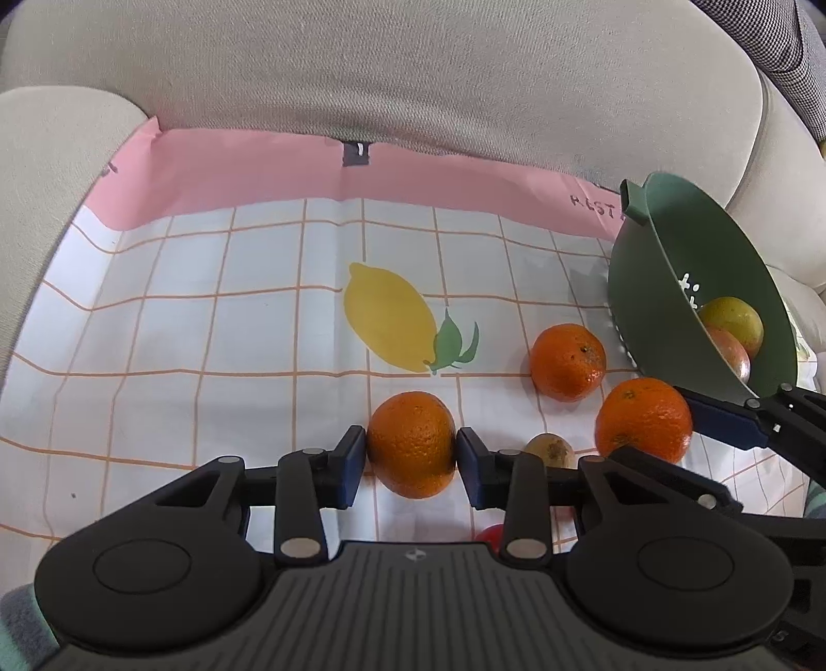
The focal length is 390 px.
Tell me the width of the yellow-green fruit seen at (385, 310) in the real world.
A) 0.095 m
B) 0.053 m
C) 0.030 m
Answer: B) 0.053 m
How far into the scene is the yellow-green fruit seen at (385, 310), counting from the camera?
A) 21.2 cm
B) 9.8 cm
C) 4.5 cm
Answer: A) 21.2 cm
